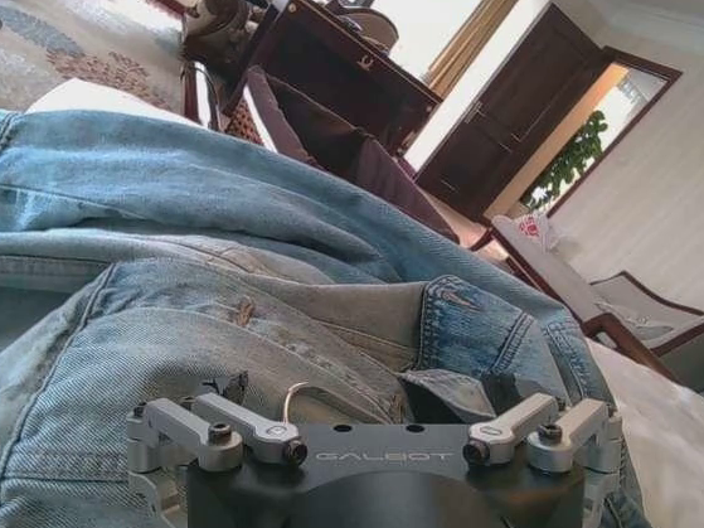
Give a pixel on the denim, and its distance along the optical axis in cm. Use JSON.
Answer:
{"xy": [198, 214], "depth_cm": 39.1}

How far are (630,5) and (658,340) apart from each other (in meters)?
3.48

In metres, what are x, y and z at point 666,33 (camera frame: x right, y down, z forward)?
(2.703, -1.982, 4.255)

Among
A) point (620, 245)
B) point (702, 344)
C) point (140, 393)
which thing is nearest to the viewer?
point (140, 393)

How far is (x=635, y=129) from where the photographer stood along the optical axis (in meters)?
4.16

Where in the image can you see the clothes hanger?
(289, 397)

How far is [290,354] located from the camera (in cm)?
25.8

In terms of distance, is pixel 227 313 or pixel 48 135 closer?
pixel 227 313

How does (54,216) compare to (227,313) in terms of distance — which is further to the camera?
(54,216)

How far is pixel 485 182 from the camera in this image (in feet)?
17.03

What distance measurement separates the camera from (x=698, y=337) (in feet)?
8.59

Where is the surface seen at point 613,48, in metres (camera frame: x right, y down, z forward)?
(2.442, -2.011, 4.613)

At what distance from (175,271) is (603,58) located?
5.43 meters

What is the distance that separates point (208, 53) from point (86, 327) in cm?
357.6

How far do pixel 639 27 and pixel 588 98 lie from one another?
2.327ft

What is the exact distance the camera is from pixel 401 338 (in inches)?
15.31

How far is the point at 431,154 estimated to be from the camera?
4980 mm

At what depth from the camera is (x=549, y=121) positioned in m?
4.96

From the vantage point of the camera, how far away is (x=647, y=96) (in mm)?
4238
